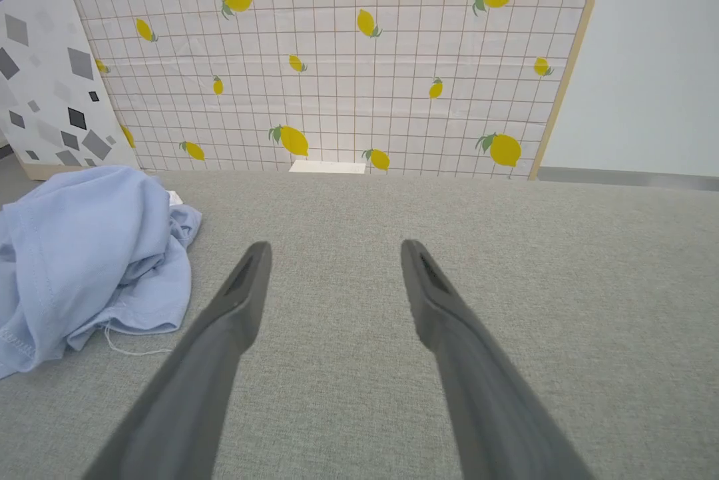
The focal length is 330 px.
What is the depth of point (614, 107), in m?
0.915
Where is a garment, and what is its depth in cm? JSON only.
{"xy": [72, 267], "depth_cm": 21.4}
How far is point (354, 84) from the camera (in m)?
0.847
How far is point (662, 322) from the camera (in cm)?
22.9
